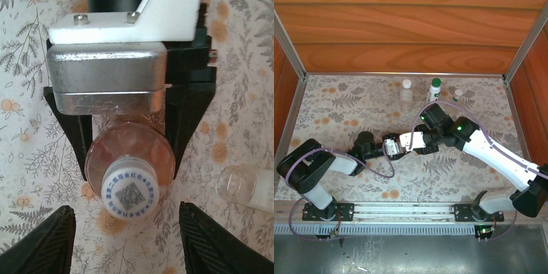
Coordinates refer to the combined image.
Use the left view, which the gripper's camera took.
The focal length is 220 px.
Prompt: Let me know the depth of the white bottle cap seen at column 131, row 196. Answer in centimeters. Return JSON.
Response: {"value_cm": 11.0}

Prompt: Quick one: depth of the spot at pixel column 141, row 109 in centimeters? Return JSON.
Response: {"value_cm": 8.2}

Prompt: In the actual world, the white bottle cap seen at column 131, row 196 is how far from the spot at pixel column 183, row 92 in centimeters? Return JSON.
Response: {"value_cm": 7.0}

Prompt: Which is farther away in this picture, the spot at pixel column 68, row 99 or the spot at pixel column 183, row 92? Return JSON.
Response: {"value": "spot at pixel column 183, row 92"}

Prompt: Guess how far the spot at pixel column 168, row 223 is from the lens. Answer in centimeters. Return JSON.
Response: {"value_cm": 35.3}

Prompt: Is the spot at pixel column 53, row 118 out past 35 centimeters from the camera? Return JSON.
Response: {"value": false}

